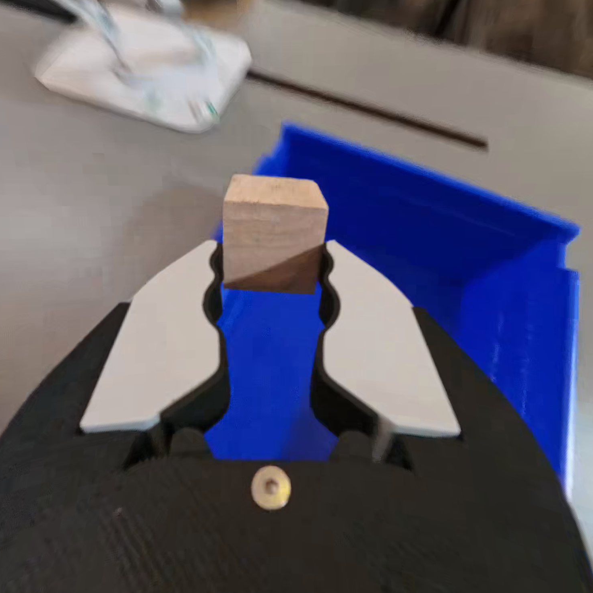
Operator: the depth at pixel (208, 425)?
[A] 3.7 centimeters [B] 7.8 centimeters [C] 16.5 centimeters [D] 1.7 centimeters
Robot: [B]
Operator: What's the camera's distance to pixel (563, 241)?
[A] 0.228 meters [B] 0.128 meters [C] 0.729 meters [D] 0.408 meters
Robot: [A]
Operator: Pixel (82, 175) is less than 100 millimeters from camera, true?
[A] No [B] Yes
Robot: [A]
